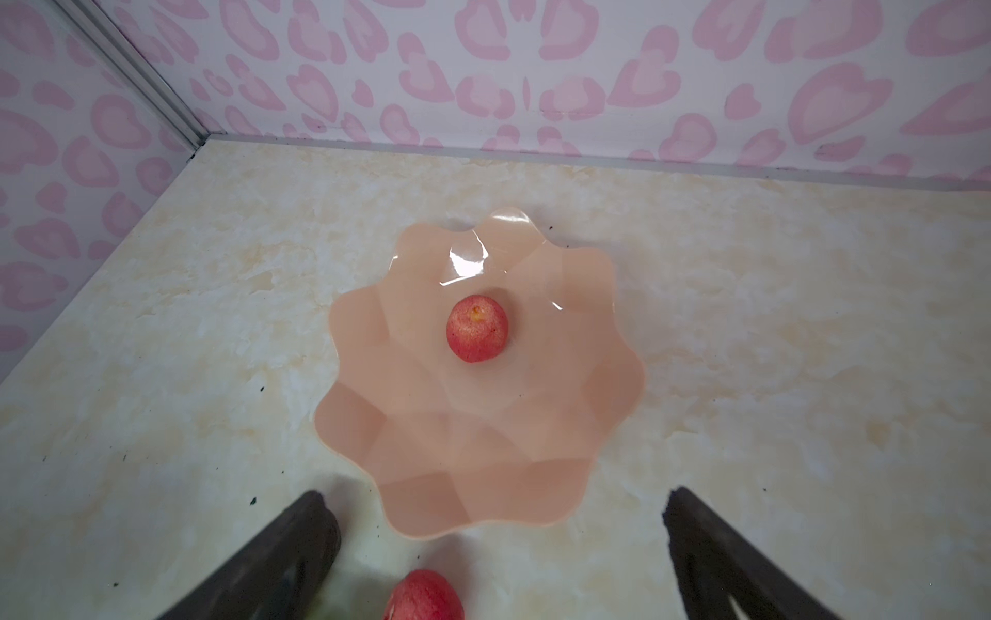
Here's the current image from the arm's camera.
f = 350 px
> How far from the tips of my gripper is the peach-pink fruit bowl at (476, 442) in millimetres? A rough figure will do. Just the number.
197
> remaining TCP advance to the red apple at (476, 321) in millimetres? A rough figure will do. Just the number.
191
